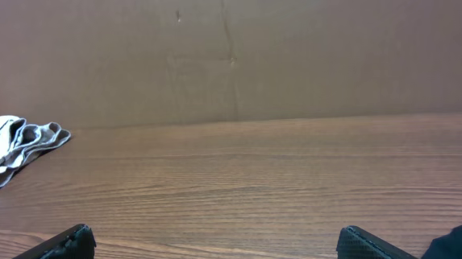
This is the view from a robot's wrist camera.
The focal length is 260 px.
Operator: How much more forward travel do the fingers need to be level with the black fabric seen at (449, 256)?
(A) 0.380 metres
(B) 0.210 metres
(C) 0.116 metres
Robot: C
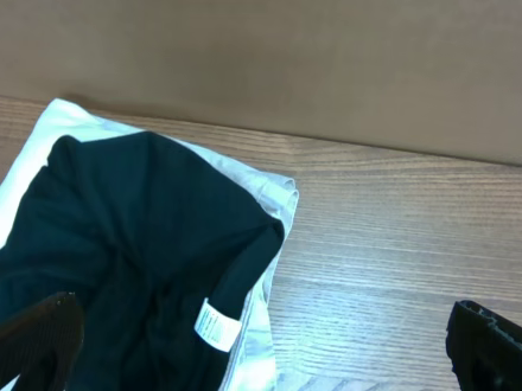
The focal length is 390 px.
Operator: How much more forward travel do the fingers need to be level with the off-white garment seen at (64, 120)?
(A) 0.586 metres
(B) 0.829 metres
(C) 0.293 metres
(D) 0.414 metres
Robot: C
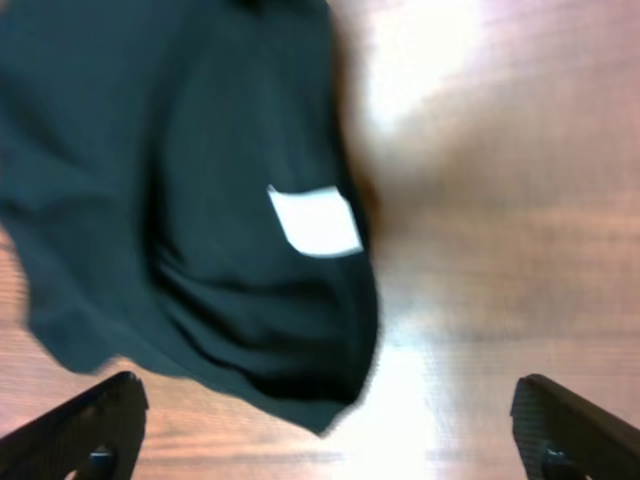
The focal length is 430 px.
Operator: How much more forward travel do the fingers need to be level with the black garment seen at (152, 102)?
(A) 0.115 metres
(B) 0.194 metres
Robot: A
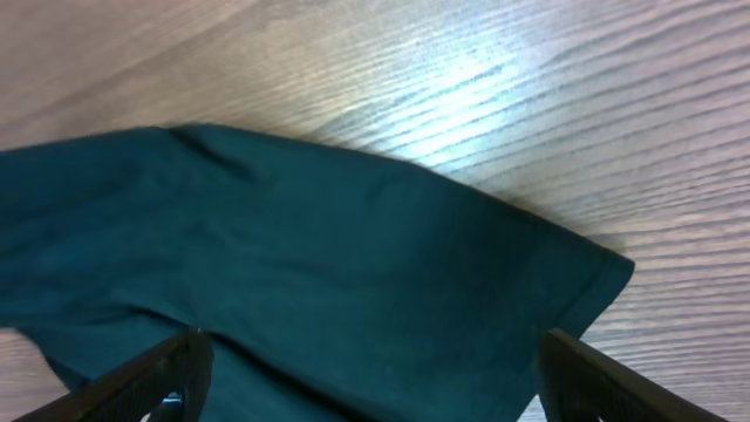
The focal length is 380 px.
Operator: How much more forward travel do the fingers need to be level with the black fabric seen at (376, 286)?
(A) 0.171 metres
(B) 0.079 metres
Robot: A
